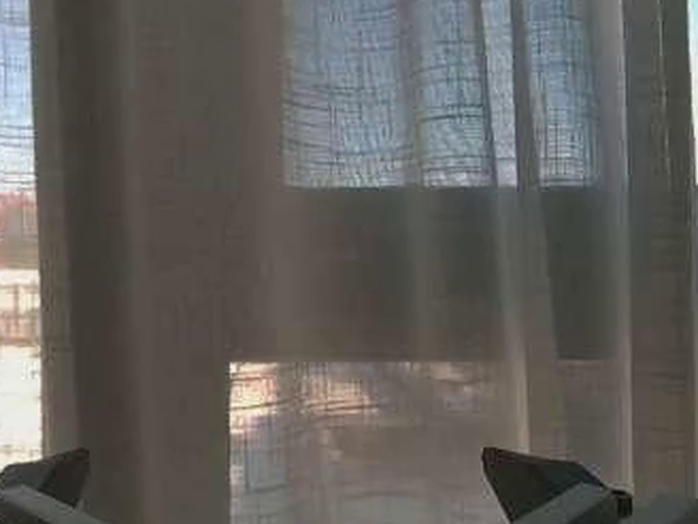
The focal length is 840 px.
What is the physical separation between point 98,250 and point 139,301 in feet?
1.945

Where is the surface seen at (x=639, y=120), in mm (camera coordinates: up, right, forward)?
(1280, 2598, 7974)

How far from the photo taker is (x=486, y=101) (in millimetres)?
8090

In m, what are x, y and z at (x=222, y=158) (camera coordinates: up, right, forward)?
(0.949, -1.175, 7.671)

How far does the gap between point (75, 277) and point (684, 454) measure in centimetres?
559.8

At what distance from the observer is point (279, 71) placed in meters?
7.834

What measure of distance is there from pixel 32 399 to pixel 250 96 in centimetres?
343.1

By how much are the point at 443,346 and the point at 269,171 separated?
2.264 m

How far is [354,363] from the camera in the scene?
7.735 m

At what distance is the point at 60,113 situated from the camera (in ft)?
24.344

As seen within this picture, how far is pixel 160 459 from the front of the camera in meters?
7.329

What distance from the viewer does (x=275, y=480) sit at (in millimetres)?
7488

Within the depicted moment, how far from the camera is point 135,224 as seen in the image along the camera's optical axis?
7491 mm

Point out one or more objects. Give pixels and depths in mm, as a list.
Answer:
- pleated curtains [158, 135]: 7566 mm

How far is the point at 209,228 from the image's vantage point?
760.5cm
